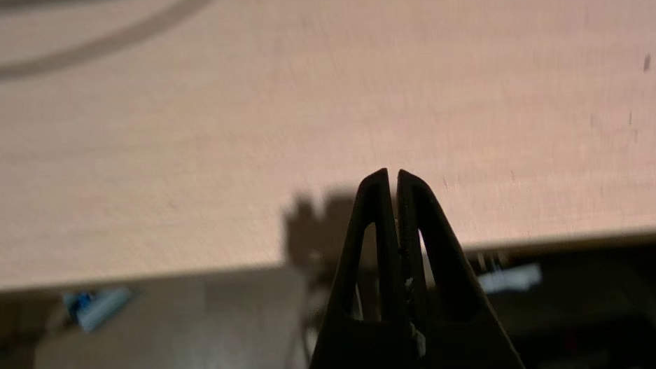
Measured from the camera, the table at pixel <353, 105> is 27.5 cm away.
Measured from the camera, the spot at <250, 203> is 25.9 cm away.
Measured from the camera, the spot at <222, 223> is 25.7 cm away.
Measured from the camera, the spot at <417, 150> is 26.0 cm away.
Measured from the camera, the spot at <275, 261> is 24.6 cm away.
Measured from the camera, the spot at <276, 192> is 26.0 cm away.
